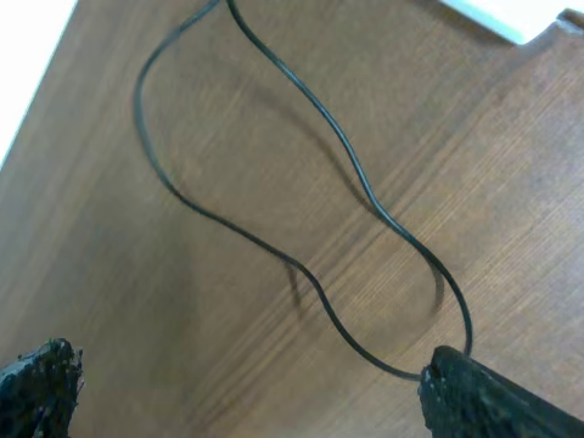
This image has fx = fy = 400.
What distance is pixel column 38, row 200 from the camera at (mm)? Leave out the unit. 469
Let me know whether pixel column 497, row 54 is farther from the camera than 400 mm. No
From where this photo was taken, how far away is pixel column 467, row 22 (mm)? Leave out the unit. 303
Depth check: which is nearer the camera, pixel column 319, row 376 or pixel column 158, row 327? pixel column 319, row 376
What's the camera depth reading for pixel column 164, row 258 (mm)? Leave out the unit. 402
